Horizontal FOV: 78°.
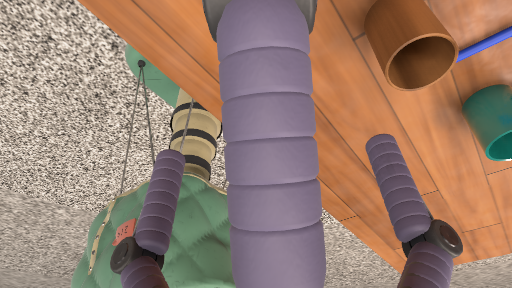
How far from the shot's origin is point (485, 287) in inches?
154.34

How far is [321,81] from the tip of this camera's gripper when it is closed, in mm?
334

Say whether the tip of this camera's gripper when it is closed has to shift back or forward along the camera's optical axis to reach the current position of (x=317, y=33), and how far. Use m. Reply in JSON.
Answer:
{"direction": "forward", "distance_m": 0.259}

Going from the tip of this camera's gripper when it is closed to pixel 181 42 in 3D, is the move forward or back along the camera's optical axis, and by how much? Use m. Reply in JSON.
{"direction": "forward", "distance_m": 0.266}

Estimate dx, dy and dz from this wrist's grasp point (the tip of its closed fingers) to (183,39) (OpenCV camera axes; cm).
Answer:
(-9.6, -11.3, 26.3)

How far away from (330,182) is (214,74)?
34.1 cm

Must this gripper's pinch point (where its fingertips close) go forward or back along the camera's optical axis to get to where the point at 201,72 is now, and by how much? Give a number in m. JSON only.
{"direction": "forward", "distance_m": 0.301}

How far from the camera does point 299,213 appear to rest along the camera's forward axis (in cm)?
4.1

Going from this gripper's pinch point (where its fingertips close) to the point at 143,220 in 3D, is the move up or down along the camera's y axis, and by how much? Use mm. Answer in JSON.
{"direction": "down", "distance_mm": 48}

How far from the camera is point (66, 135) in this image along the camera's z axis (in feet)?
5.67

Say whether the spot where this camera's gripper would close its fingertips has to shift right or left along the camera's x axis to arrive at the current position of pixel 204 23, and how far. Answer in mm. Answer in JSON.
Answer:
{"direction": "left", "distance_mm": 68}

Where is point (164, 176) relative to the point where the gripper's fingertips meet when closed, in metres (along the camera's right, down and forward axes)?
(-0.046, 0.032, 0.008)

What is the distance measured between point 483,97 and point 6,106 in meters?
1.92

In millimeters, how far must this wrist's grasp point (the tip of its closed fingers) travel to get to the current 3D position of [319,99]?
355

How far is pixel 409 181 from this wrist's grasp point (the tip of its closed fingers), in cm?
6.5

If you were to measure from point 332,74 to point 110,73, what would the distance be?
1.26 meters

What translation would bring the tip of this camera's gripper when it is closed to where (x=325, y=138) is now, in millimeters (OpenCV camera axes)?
(113, 8, 407)

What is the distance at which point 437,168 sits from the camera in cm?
60.8

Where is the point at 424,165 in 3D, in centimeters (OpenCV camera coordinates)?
(32.1, 4.1, 60.1)

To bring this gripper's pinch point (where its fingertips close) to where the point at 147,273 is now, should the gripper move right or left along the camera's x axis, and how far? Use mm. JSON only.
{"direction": "left", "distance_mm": 44}
